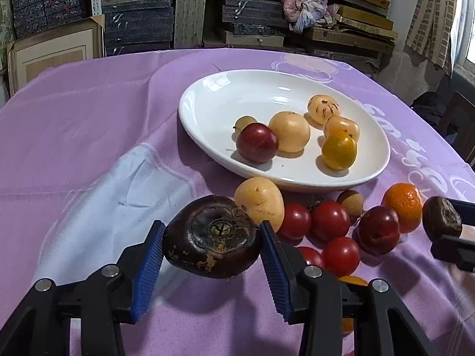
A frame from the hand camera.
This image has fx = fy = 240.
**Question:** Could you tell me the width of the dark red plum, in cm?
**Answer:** approximately 3.8 centimetres

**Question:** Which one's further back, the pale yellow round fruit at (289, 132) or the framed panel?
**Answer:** the framed panel

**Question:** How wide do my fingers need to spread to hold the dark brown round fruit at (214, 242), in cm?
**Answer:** approximately 4.3 centimetres

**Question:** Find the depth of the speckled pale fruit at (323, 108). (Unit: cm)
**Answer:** approximately 27.1 centimetres

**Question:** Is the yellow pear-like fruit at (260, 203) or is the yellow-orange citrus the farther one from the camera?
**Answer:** the yellow-orange citrus

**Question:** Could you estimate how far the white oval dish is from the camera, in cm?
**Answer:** approximately 31.1 centimetres

